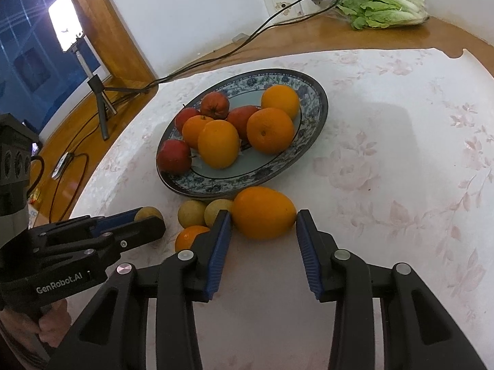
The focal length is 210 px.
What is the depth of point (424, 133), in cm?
13.5
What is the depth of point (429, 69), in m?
0.176
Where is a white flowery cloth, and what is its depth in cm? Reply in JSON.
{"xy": [419, 170], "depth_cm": 12.0}
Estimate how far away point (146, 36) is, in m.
0.385
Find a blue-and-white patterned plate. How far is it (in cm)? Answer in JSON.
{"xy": [254, 167], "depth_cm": 16.5}
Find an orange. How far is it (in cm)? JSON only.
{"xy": [262, 213], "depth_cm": 11.2}
